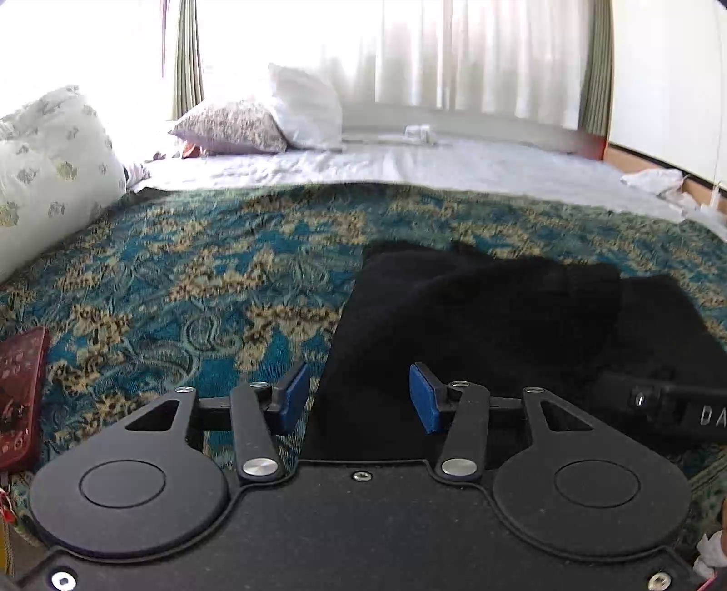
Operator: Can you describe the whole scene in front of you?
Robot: I'm looking across a bed or similar flat surface covered in a patterned fabric, with a dark piece of cloth lying on it just beyond my gripper. Pillows or cushions sit to the left and further back, near a pale surface. Behind them is a bright window with sheer white curtains and darker drapes at the sides.
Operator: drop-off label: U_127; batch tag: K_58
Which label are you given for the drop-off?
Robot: U_127
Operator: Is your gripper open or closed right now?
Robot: My gripper is open, with a gap between its two fingers.
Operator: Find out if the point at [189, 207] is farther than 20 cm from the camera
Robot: Yep.
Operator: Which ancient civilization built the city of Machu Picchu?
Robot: The Inca
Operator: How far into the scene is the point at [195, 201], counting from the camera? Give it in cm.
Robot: 55.6 cm.
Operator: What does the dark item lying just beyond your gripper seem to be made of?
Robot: Soft fabric
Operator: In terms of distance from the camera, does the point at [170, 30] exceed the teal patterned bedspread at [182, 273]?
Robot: Yep.
